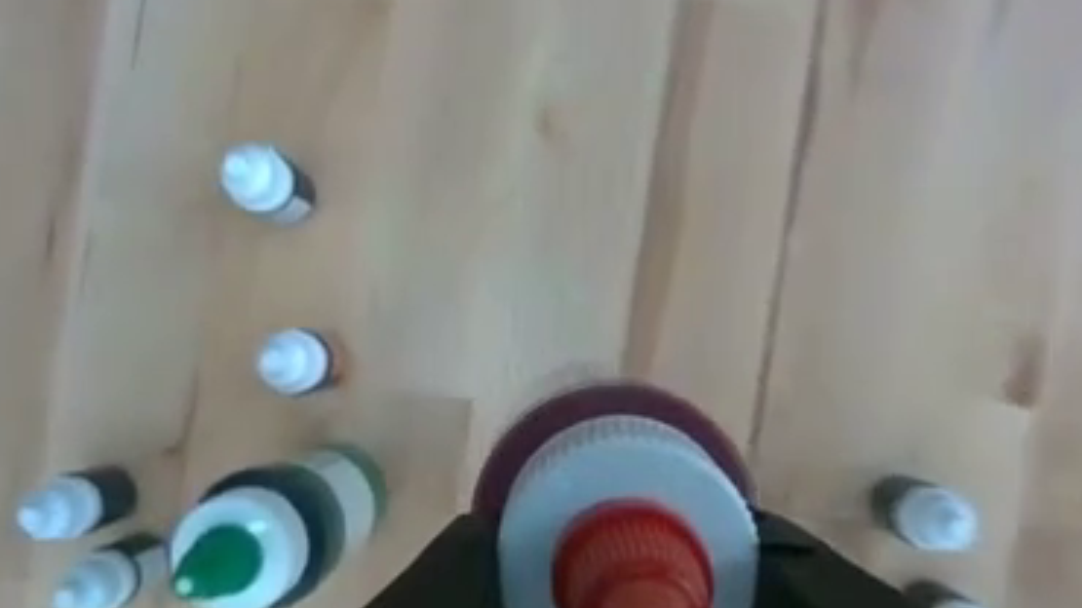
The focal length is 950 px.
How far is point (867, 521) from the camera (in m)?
0.299
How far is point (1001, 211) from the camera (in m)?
0.296
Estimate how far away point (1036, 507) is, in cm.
29.8
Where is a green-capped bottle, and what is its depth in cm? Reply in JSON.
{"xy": [279, 515], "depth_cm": 21.1}
